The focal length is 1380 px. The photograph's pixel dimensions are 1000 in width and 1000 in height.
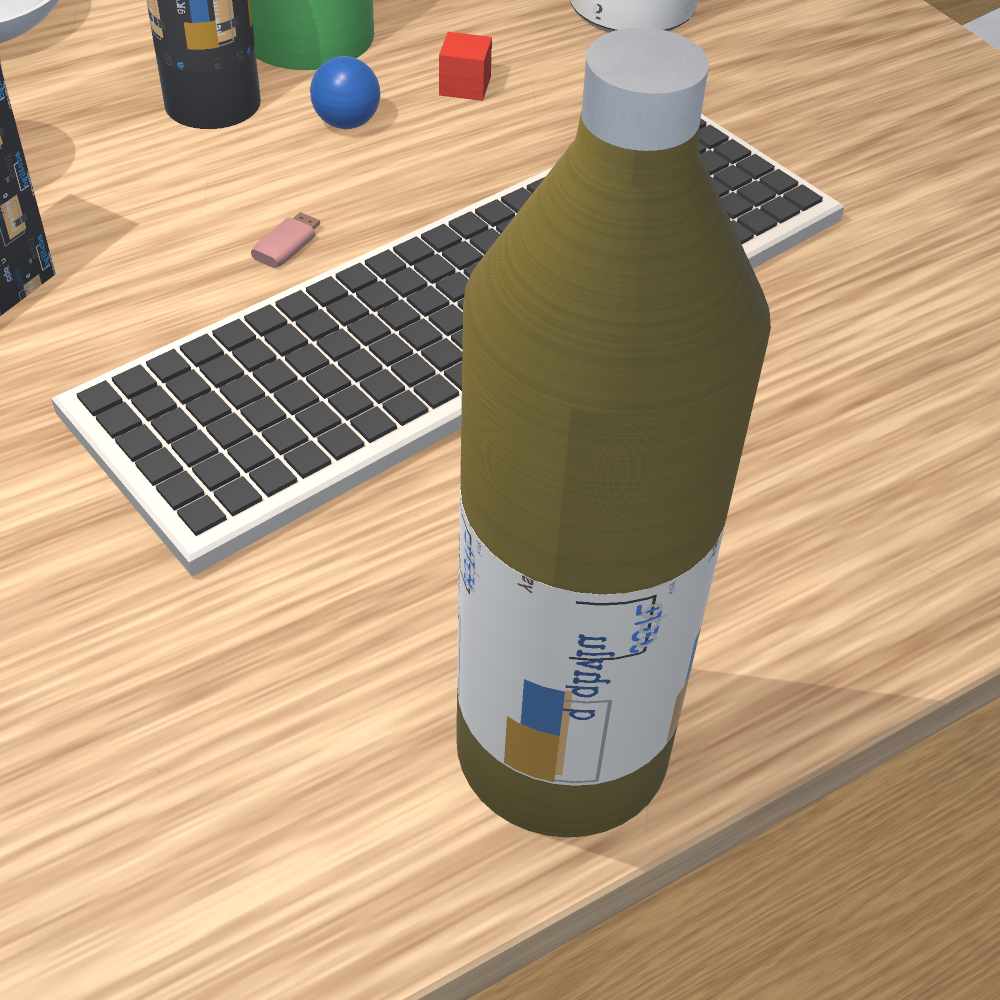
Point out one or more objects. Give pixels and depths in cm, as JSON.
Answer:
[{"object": "cube", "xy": [465, 66], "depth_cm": 86.6}, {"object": "plug", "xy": [285, 240], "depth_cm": 76.8}]

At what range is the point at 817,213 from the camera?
0.79 meters

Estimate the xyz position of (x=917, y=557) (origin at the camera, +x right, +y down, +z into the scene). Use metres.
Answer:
(0.194, 0.027, 0.641)

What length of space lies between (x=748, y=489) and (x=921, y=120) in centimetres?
35.5

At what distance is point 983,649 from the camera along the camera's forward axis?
0.61 m

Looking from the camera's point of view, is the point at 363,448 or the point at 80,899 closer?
the point at 80,899

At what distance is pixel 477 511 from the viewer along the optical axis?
430mm

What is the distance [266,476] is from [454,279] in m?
0.17

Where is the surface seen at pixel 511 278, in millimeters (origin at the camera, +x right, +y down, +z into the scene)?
(3, -60, 372)

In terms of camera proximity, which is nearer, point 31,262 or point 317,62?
point 31,262

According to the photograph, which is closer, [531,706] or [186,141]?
[531,706]

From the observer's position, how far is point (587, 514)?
0.40m

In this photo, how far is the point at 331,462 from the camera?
65.0cm

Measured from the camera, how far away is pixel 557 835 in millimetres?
540

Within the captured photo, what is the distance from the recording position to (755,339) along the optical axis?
38.1cm

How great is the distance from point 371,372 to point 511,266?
323 millimetres

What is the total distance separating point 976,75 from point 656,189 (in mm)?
671

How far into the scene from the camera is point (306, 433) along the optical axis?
662 millimetres
